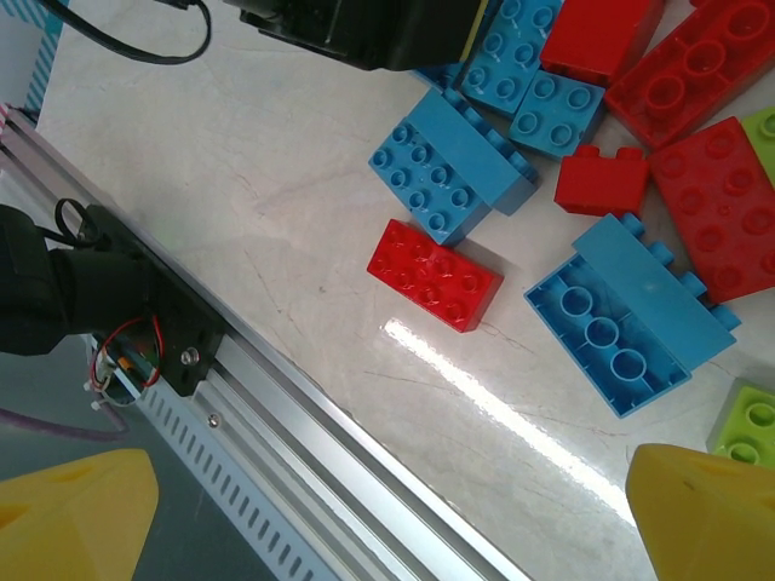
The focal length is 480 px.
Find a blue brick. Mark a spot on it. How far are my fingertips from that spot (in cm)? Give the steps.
Where the fingertips would meet: at (389, 471), depth ~ 9.3 cm
Blue brick: at (561, 111), depth ~ 20.5 cm
Forward = object depth - fingertip depth = 20.5 - 9.3 = 11.2 cm
Right of the fingertips ~ 7.6 cm
Down from the fingertips ~ -11.3 cm
Total distance = sqrt(forward**2 + right**2 + down**2) = sqrt(11.2**2 + 7.6**2 + (-11.3)**2) = 17.6 cm
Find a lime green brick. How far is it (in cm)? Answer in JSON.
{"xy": [765, 145], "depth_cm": 16.8}
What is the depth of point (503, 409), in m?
0.24
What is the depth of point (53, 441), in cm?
46.1
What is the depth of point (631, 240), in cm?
18.0
